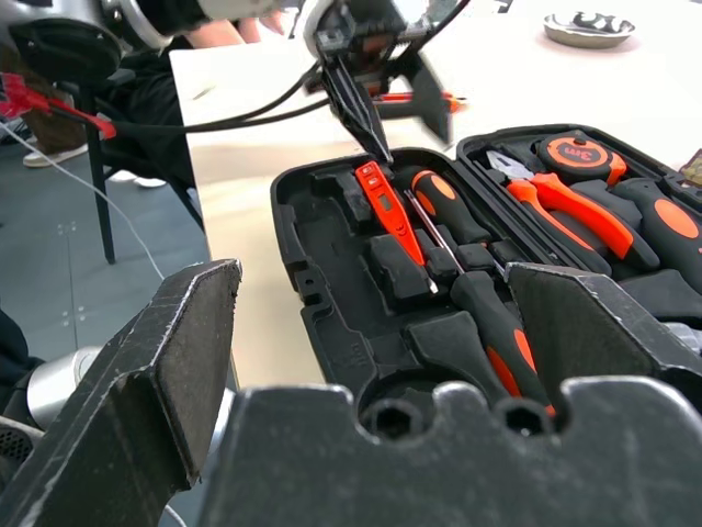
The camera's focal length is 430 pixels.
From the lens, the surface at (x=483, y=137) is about 0.36 m away.
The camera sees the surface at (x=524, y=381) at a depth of 0.20 m.
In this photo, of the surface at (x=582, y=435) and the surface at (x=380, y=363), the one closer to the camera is the surface at (x=582, y=435).
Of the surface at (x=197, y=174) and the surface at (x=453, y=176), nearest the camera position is the surface at (x=453, y=176).
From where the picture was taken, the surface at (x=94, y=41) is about 0.29 m away.
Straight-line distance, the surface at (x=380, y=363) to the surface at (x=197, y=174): 0.25 m.
